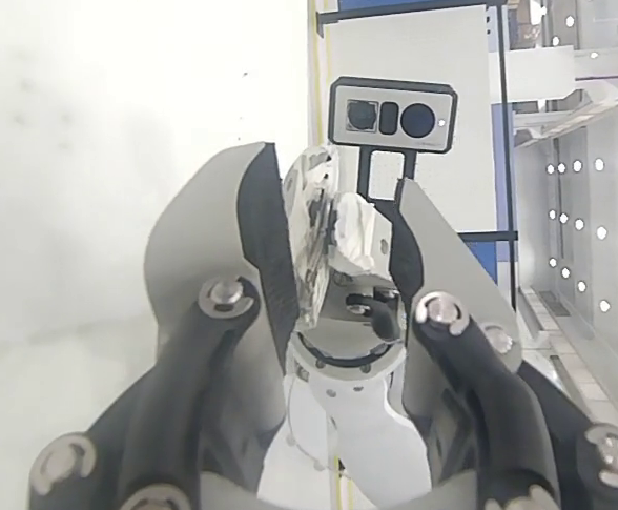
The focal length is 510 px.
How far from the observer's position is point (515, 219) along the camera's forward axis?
282.0cm

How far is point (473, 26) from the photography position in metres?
2.668

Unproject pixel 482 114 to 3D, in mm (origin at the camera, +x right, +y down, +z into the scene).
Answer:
(994, -801, 2743)

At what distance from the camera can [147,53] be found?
320mm

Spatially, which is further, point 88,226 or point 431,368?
point 88,226

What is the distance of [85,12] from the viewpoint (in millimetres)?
262

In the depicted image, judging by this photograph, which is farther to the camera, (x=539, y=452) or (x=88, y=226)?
(x=88, y=226)

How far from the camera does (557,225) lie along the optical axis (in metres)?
6.463

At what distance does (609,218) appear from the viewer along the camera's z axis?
19.266 ft

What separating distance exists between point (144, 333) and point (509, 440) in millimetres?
299

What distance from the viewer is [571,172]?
6.243 metres

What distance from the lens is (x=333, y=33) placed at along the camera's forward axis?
9.605ft

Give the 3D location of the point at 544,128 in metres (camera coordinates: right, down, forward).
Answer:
(3.065, -1.622, 6.158)

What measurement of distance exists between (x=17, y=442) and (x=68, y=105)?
16.2cm

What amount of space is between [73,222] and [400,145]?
17.4 centimetres

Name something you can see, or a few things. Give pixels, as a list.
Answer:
- shiny key (307, 240)

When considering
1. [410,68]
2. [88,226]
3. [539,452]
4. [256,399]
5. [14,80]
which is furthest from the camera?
[410,68]

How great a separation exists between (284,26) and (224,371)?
568 millimetres
